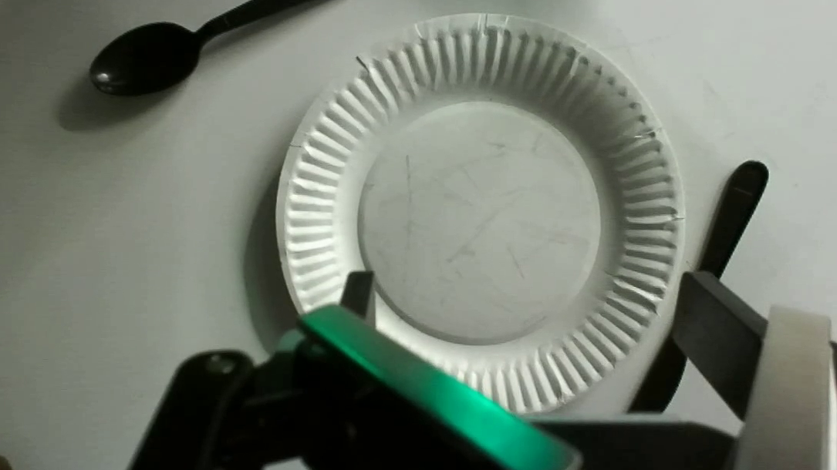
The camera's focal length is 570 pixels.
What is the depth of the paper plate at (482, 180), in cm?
32.1
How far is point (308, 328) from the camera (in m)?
0.110
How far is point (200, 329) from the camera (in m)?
0.332
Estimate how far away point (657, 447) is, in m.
0.089
